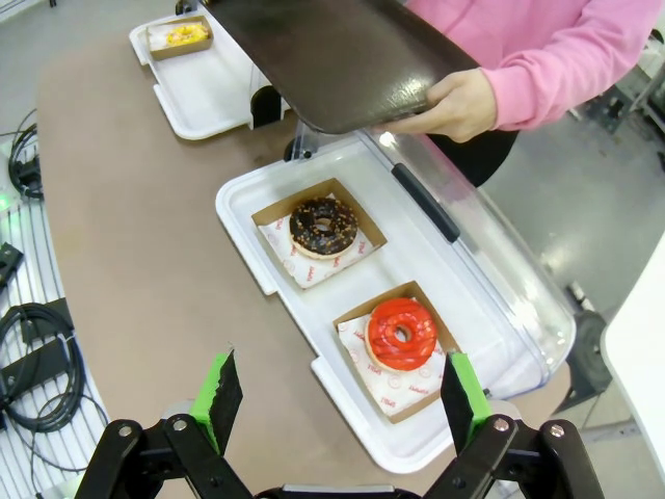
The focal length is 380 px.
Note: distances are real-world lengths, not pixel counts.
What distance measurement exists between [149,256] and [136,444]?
1.464ft

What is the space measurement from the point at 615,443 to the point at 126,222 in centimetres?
209.3

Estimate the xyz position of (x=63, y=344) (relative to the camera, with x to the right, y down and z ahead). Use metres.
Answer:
(-0.456, 0.147, 0.511)

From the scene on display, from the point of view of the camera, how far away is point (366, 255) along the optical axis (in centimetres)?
50.8

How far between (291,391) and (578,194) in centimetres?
237.7

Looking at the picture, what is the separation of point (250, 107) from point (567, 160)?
240.8cm

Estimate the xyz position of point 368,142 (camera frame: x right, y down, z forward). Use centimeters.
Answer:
(5.9, -19.3, 61.1)

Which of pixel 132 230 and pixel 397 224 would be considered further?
pixel 397 224

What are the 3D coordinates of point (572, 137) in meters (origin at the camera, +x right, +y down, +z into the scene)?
(1.819, -0.912, 2.360)

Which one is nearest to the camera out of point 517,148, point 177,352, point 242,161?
point 177,352

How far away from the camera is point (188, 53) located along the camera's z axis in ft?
2.238

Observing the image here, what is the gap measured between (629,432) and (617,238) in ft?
6.075

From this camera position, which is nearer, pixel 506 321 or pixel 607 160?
pixel 506 321

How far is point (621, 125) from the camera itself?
2743 mm

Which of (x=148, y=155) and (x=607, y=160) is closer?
(x=148, y=155)

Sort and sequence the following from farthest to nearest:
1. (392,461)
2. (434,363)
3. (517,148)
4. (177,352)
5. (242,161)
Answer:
(517,148)
(242,161)
(434,363)
(177,352)
(392,461)

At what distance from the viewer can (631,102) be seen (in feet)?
8.230

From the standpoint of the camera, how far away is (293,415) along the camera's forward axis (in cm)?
41.9

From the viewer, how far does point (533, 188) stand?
6.513 ft

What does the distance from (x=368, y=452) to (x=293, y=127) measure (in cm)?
52.4

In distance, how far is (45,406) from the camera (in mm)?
461

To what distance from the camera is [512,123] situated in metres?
0.406

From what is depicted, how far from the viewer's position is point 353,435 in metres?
0.419
